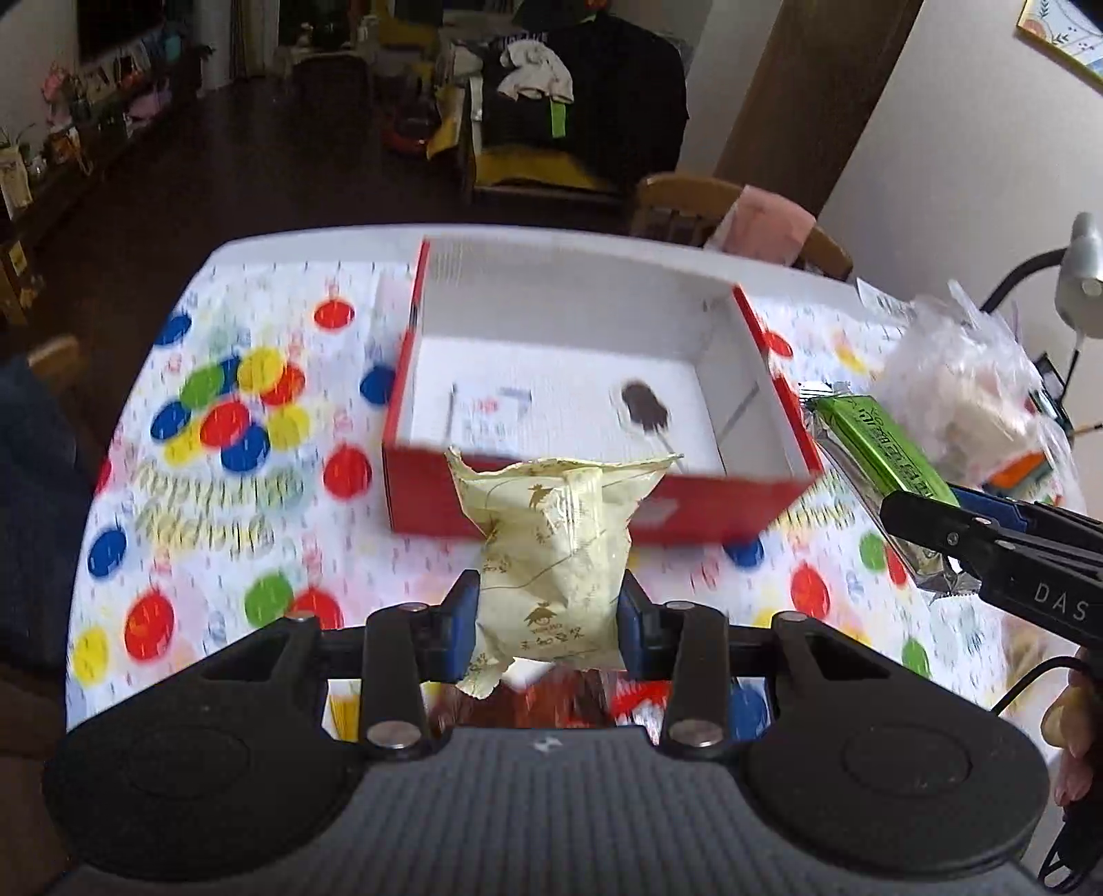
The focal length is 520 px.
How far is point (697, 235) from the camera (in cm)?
89.1
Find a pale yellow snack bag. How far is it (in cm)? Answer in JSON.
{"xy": [551, 544], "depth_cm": 13.0}
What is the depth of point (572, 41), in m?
1.457
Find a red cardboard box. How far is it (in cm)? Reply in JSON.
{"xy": [730, 508], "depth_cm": 33.4}
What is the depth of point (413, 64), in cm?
289.3
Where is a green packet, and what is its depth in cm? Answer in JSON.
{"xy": [877, 442], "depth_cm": 19.8}
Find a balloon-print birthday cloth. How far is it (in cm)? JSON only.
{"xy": [229, 426], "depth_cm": 36.5}
